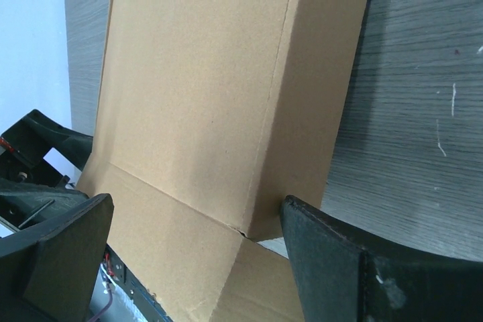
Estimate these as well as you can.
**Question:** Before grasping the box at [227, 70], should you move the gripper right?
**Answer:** yep

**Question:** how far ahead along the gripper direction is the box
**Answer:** 5.8cm

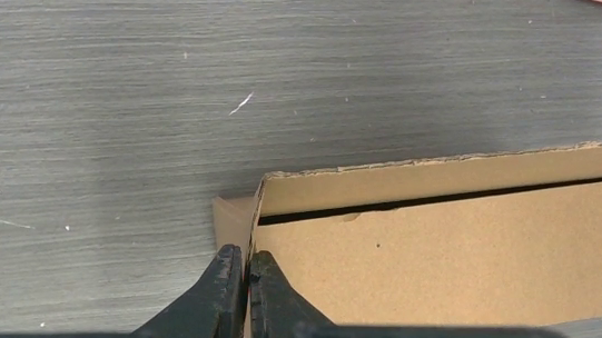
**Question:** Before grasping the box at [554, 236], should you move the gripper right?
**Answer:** yep

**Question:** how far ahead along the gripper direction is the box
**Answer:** 3.4cm

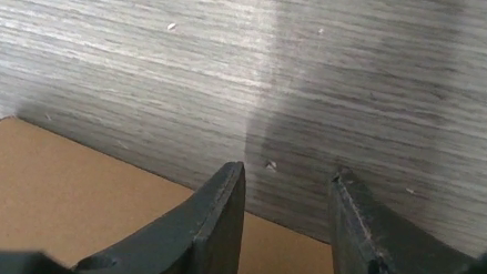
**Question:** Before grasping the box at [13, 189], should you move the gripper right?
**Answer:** nope

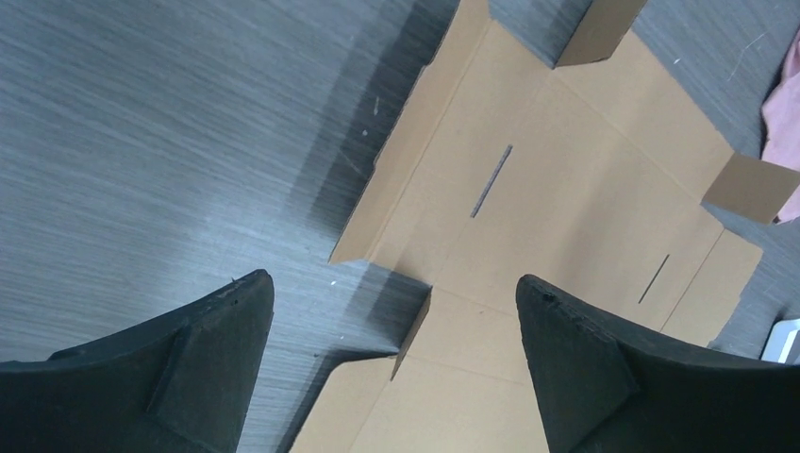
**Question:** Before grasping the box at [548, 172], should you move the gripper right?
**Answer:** yep

